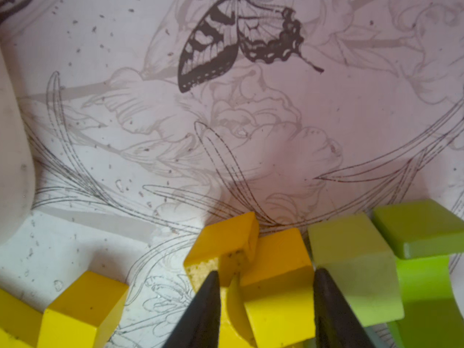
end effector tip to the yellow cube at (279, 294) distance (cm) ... 0.5
